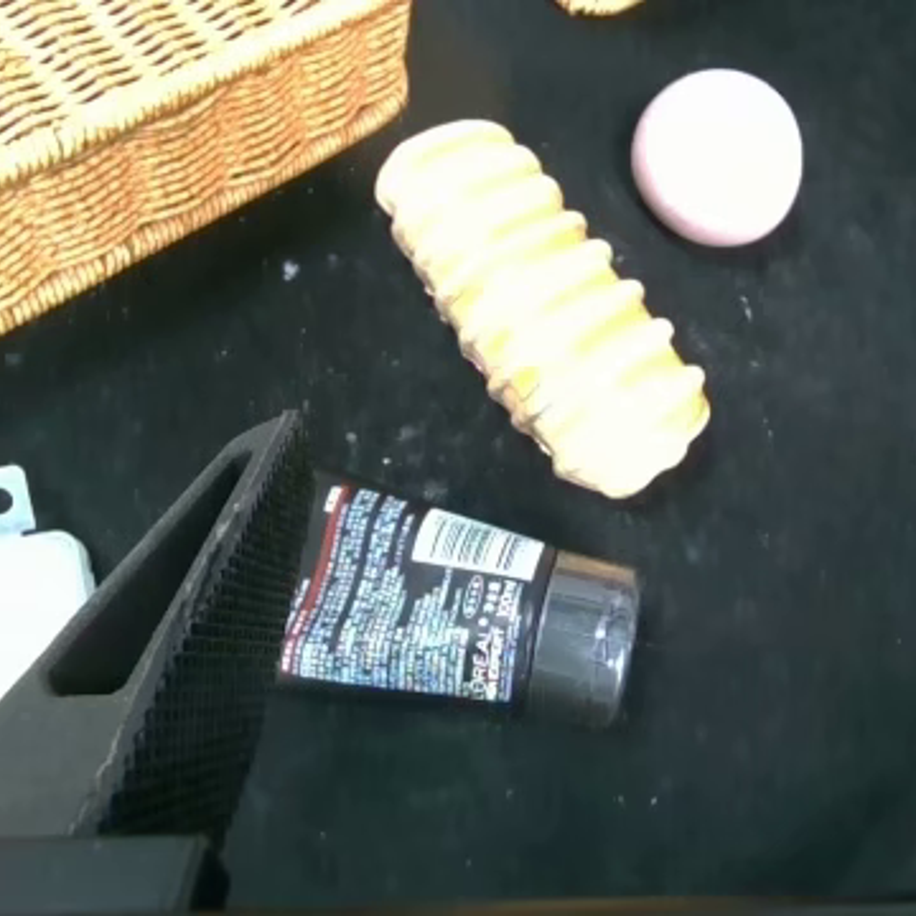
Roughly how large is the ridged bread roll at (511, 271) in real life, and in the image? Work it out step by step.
True span ~ 14.2 cm
Edge pixels: (409, 141), (665, 467)
Span in pixels = sqrt((665 - 409)**2 + (467 - 141)**2) = 415 px
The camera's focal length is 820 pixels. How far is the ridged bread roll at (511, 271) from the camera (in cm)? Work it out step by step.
Distance from the camera = focal length * true span / span in pixels = 820 * 14.2 / 415 = 28.1 cm
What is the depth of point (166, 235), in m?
0.277
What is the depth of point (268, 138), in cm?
27.5
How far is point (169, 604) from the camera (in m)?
0.081
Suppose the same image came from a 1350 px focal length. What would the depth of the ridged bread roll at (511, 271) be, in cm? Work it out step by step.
Distance from the camera = focal length * true span / span in pixels = 1350 * 14.2 / 415 = 46.2 cm
